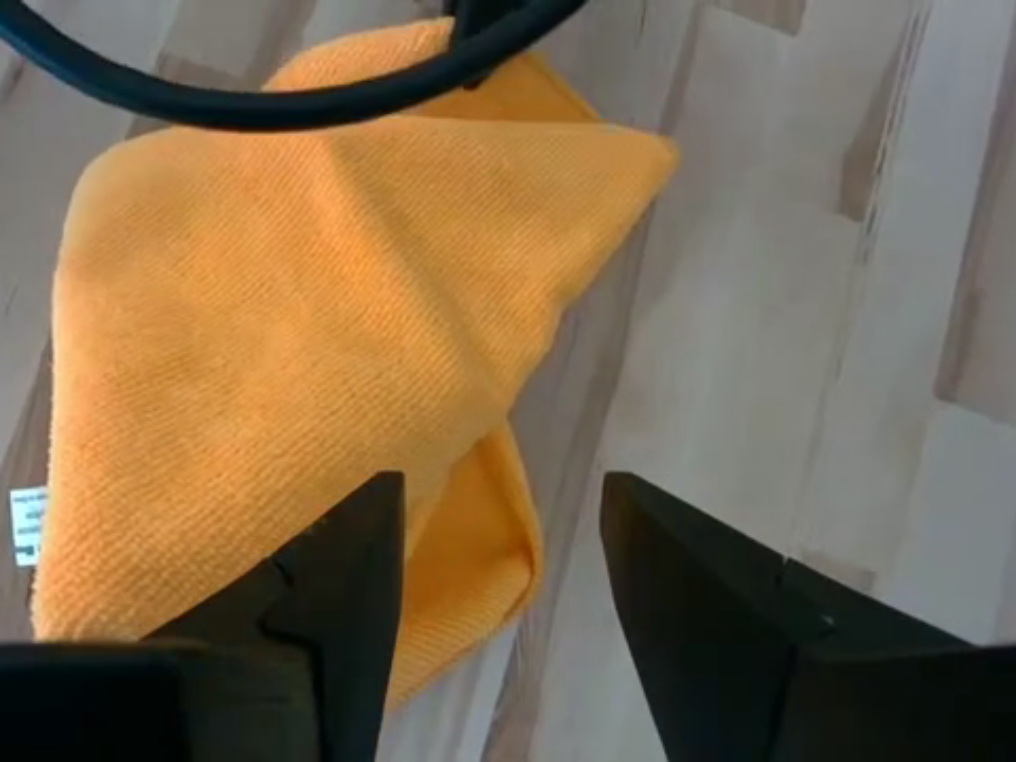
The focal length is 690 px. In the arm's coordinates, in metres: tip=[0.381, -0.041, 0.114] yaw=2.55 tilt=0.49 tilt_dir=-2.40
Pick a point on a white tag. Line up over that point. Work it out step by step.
White tag: at (26, 498)
Spot straight below the gripper: (437, 487)
Offset right in the picture: about -0.132 m
Offset up in the picture: about -0.003 m
Picture right, in the arm's axes = (cos(yaw), sin(yaw)) = (cos(2.55), sin(2.55)) = (-0.830, 0.558)
Picture up, in the arm's axes = (-sin(yaw), cos(yaw)) = (-0.558, -0.830)
Move = offset right * picture right + offset up * picture up = -0.132 * (-0.830, 0.558) + (-0.003) * (-0.558, -0.830) = (0.111, -0.071) m
New position = tip + move = (0.381, -0.041) + (0.111, -0.071) = (0.492, -0.112) m
Distance to move = sqrt(0.111^2 + (-0.071)^2) = 0.132 m
Already lined up (within 0.02 m)? 0.132 >= 0.02, so no
